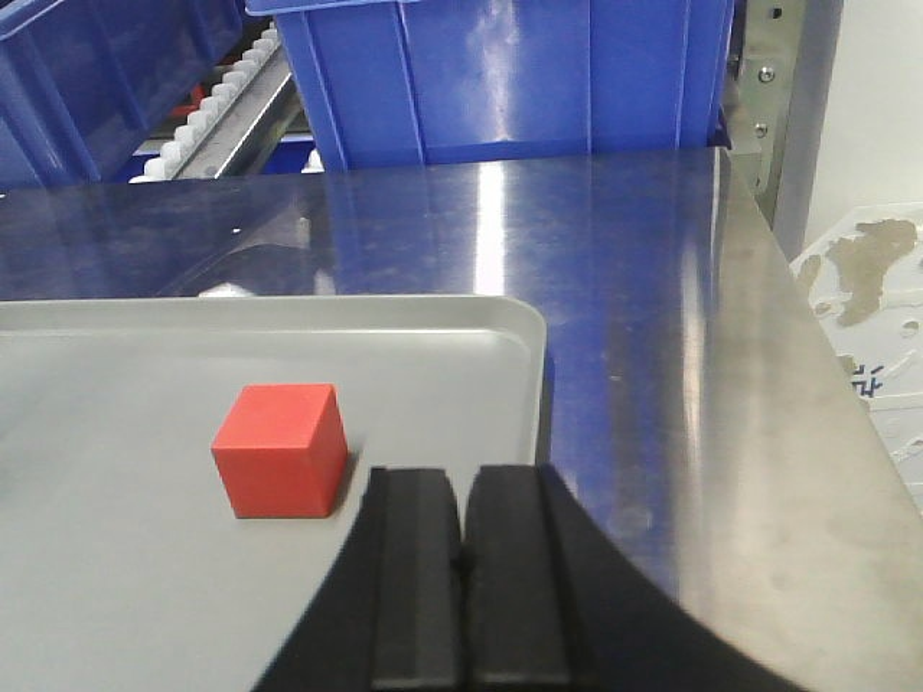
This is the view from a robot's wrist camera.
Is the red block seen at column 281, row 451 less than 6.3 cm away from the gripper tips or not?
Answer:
No.
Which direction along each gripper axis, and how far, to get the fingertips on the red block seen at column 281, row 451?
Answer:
Left: 6.1 cm, then down: 6.0 cm, then forward: 11.2 cm.
